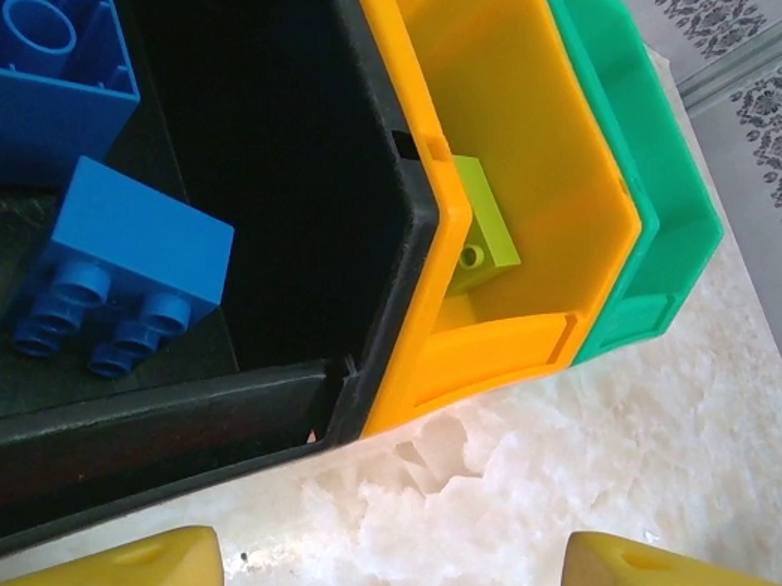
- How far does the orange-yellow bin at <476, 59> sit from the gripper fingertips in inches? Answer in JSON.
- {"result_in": 8.5}
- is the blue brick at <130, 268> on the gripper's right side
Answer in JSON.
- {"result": false}
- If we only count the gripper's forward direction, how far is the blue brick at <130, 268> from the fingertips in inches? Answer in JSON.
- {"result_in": 1.3}
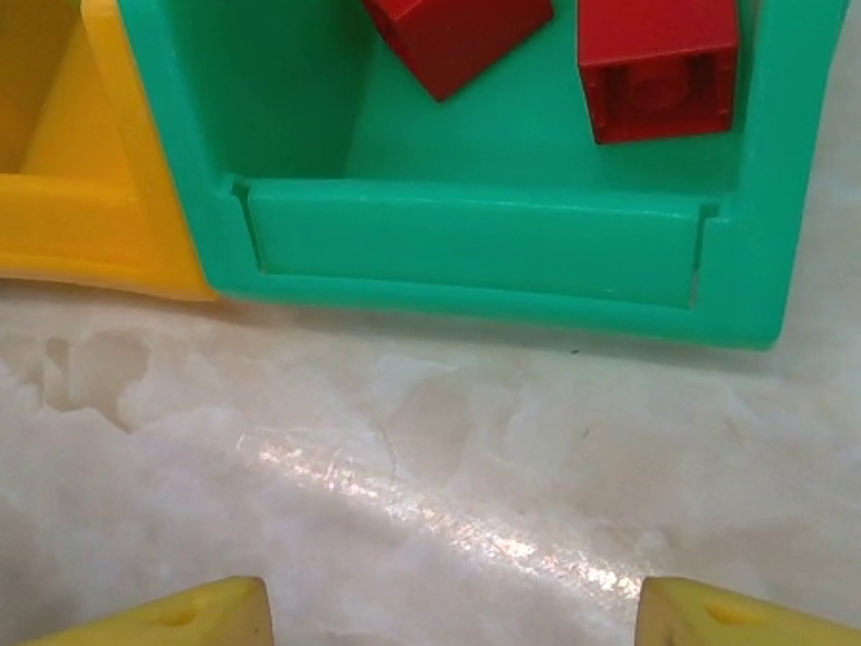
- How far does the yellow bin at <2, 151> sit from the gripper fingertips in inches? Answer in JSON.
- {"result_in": 8.8}
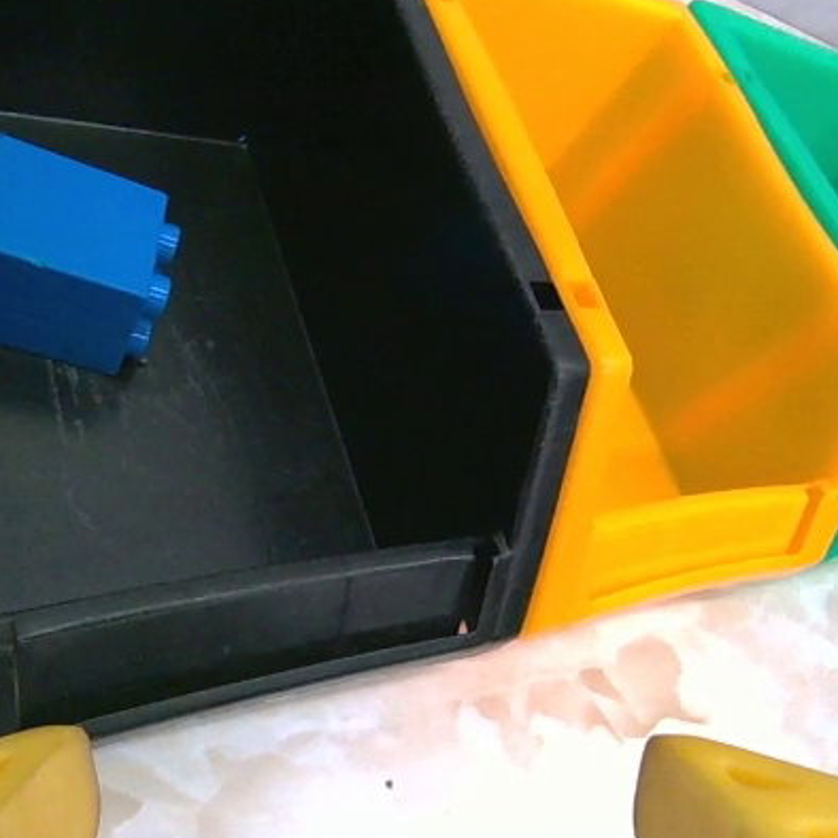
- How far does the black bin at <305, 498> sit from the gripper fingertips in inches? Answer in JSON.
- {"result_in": 4.7}
